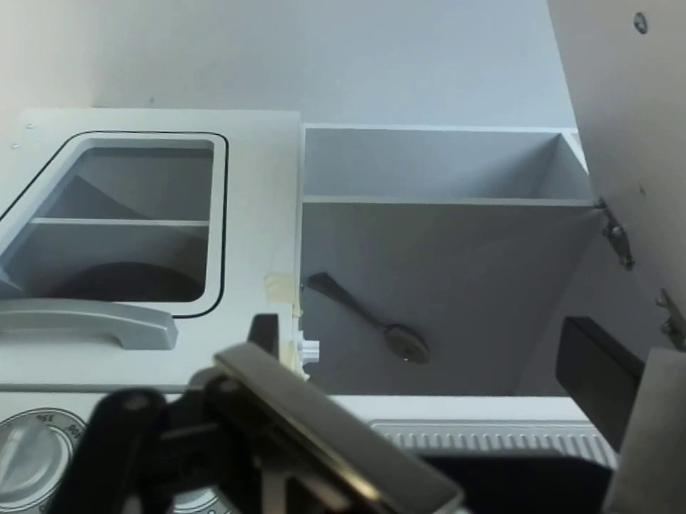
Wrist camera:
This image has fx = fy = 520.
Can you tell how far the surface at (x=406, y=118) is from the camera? 52.5 centimeters
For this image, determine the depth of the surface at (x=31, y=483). 22.0 centimeters
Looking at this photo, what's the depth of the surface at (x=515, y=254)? 44.2 centimeters
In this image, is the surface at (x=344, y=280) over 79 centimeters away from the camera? no
